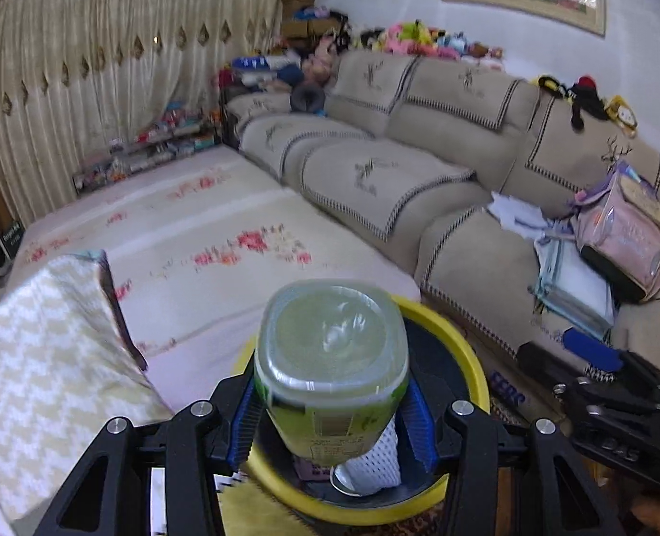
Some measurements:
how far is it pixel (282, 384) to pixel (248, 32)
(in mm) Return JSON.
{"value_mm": 2947}
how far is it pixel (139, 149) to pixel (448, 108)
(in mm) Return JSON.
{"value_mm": 2177}
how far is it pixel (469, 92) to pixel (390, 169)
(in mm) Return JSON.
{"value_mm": 650}
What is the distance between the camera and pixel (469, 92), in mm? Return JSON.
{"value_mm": 1114}
